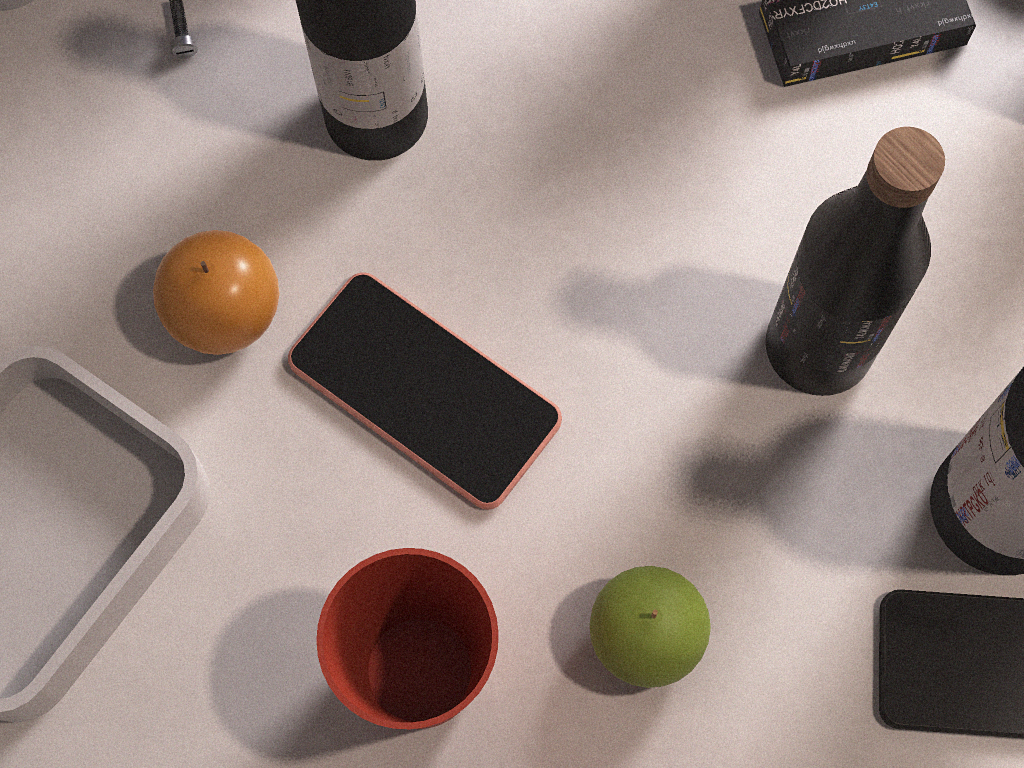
In three-dimensional space, how far apart are the bolt located at (182, 36) and the bottle located at (856, 268)?
[A] 0.429 m [B] 3.107 m [C] 1.606 m [D] 0.830 m
Answer: A
how long is the thing, the phone located at (425, 390)
[A] 0.088 m [B] 0.144 m [C] 0.054 m
Answer: B
Tell me if the phone located at (425, 390) is wider than 0.03 m.
[A] Yes [B] No
Answer: A
The bottle located at (856, 268) or the phone located at (425, 390), which one's closer?
[A] the bottle [B] the phone
Answer: A
